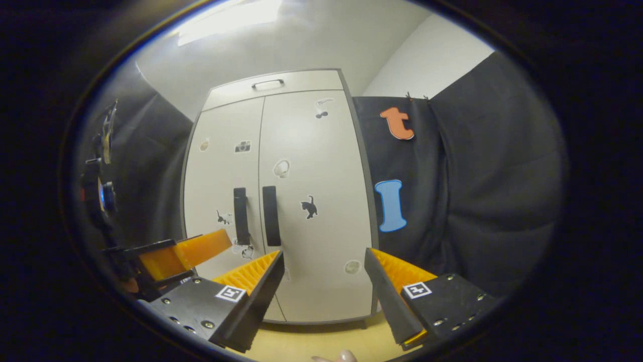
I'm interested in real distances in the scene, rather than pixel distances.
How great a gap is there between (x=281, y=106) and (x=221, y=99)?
10.59 inches

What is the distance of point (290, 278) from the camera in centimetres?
35.9

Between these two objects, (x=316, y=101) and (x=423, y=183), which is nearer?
(x=316, y=101)

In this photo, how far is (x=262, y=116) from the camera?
424 millimetres

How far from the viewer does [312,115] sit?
42.1 centimetres

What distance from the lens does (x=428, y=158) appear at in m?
0.840

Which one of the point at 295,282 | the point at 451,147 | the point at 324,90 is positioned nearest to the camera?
the point at 295,282

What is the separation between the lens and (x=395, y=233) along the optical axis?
2.753 feet

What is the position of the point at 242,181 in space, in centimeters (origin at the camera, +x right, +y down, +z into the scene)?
(-21.4, -1.0, 39.5)

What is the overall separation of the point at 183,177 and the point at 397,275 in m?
0.608

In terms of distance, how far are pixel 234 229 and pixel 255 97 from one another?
18.67 inches

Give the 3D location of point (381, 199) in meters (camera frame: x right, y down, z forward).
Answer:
(0.330, 0.093, 0.867)

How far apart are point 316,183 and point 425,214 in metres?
0.786

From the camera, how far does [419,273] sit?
0.273ft

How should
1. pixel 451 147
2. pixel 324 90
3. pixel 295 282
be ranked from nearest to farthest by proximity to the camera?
pixel 295 282 → pixel 324 90 → pixel 451 147

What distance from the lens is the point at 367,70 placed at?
1.531 meters

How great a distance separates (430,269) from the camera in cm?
78.0

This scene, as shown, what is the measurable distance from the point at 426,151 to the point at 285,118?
878 millimetres

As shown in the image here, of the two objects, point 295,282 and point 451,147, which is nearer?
point 295,282

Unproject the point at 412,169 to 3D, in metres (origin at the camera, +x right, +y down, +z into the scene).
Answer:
(0.540, -0.108, 0.865)

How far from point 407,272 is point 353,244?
29.4cm

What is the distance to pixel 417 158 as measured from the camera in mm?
870

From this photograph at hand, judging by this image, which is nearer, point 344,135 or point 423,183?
point 344,135
